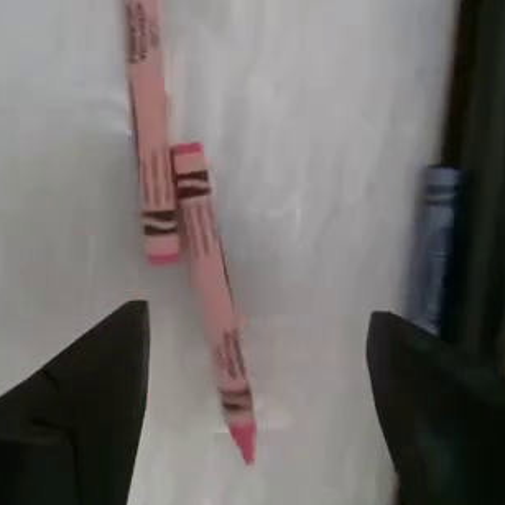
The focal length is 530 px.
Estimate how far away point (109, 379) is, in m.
0.074
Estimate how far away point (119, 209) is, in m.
0.141
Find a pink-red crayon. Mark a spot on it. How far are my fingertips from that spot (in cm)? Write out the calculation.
Where the fingertips would meet: pixel (259, 334), depth ≈ 10.9 cm
Pink-red crayon: pixel (188, 153), depth ≈ 13.8 cm
Forward = object depth − fingertip depth = 13.8 − 10.9 = 2.9 cm
Right of the fingertips ≈ -1.6 cm
Down from the fingertips ≈ -4.2 cm
Distance = √(forward² + right² + down²) = √(2.9² + (-1.6)² + (-4.2)²) = 5.3 cm
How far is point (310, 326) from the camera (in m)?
0.155
